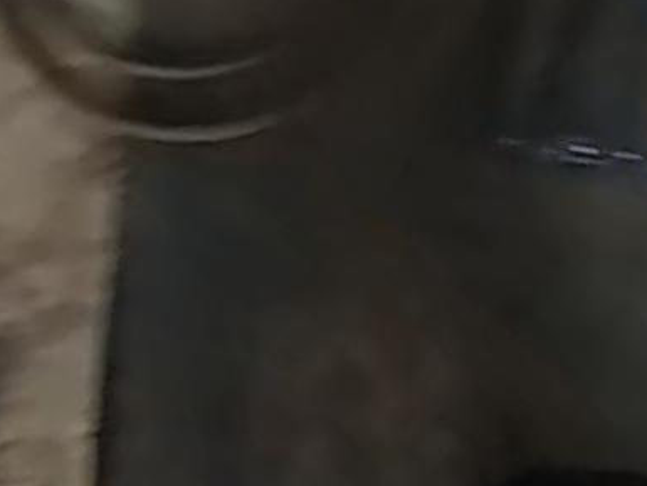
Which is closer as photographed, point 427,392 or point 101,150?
point 427,392

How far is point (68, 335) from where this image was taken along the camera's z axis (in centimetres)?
85.5

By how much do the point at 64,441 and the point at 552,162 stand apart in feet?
1.258

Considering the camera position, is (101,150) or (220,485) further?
(101,150)

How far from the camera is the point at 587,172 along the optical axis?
0.827 meters

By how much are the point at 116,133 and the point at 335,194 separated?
0.187m

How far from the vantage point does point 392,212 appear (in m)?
0.830

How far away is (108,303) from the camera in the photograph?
33.87 inches

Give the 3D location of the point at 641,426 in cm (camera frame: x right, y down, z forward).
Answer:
(21.8, 12.6, 80.6)

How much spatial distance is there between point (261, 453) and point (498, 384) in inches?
6.70

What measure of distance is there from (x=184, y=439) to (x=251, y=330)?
0.085m

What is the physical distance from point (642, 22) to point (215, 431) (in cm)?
42.8

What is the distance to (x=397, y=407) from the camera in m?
0.828

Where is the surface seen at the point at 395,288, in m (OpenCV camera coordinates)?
(0.050, 0.032, 0.830)

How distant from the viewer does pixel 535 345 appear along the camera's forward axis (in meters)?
0.830

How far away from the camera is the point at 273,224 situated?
845mm

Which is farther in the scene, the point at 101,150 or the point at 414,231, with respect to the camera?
the point at 101,150

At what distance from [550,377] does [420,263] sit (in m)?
0.121

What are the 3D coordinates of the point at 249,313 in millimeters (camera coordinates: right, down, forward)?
(-50, 48, 828)

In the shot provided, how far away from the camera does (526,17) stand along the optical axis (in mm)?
876

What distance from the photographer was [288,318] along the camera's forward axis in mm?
824
